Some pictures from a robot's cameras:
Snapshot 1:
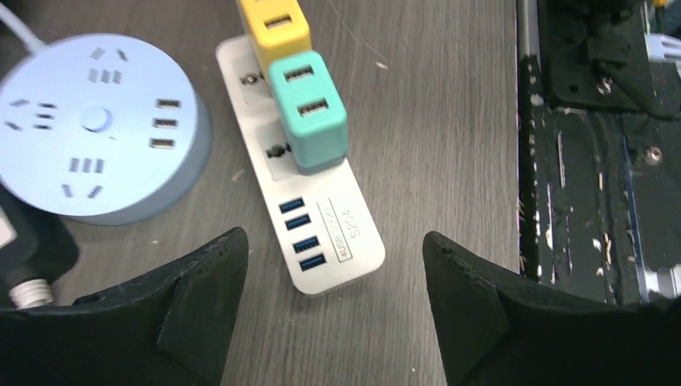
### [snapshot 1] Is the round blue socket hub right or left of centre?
Left.

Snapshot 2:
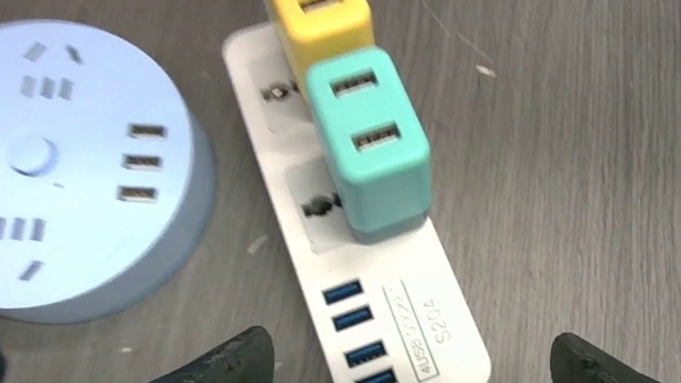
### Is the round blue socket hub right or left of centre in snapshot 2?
Left.

